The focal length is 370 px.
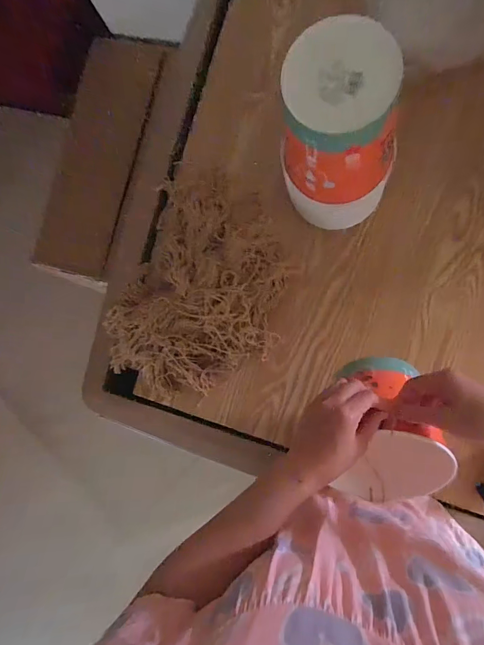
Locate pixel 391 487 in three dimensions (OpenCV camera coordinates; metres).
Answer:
(0.241, 0.268, 0.546)

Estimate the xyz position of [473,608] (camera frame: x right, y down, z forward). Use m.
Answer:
(0.177, 0.218, 0.242)

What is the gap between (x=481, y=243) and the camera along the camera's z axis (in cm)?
56.4

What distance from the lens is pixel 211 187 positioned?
0.664 meters

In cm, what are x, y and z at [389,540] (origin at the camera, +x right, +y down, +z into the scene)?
(14.6, 21.7, 33.0)

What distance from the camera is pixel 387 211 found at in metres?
0.619

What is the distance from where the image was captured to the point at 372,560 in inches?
12.00

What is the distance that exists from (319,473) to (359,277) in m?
0.360

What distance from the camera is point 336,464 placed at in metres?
0.338

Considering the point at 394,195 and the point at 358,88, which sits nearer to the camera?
the point at 358,88

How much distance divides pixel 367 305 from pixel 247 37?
52.3 cm

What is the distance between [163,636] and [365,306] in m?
0.495

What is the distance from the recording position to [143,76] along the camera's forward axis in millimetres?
737

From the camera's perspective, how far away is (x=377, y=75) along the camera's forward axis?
42.3 cm

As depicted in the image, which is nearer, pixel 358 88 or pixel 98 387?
pixel 358 88

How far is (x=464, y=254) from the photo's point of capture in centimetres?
56.8

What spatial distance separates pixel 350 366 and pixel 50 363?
49.0 cm

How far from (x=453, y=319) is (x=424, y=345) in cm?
5.9

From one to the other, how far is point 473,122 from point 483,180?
4.23 inches

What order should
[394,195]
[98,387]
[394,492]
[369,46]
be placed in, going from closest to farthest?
[369,46]
[394,492]
[394,195]
[98,387]

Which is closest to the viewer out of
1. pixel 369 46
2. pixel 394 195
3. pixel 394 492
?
pixel 369 46

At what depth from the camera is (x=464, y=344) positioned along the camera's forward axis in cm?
54.2
